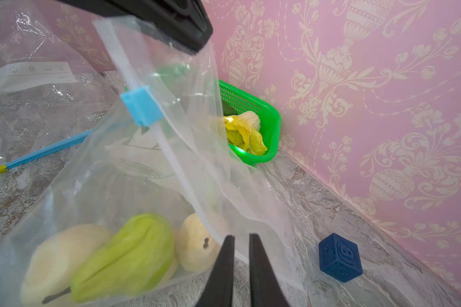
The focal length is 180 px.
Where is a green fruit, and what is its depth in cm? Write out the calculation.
Location: (127, 268)
Endpoints: (105, 244), (149, 290)
Size in the image = √((149 − 105)² + (290 − 244)²) = 64 px
True size ≈ 6.2 cm
Distance = focal length × true size ÷ size in the image = 180 × 6.2 ÷ 64 = 17.4 cm
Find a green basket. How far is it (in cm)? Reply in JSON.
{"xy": [240, 100], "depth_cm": 59.2}
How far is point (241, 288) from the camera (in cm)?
29.9
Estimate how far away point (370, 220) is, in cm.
53.4
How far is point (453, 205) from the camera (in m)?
0.410
